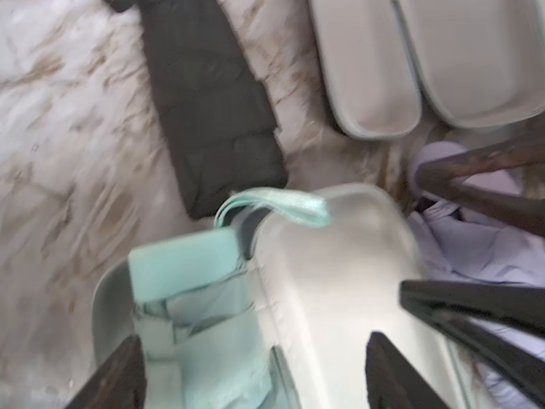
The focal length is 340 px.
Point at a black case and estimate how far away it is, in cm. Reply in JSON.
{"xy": [218, 120], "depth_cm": 19.0}
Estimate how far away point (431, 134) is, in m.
0.257
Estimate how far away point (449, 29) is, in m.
0.269
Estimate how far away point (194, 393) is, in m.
0.147
